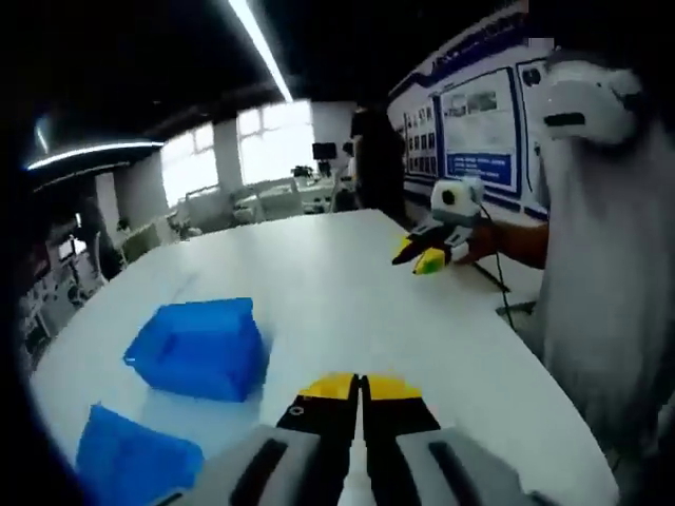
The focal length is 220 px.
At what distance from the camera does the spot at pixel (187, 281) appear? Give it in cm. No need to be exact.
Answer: Depth: 42cm.
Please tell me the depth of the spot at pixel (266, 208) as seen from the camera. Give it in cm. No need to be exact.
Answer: Estimated at 192cm.
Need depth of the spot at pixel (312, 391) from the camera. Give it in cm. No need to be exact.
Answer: Around 9cm.
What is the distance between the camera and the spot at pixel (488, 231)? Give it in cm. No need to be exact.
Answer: It's about 32cm away.
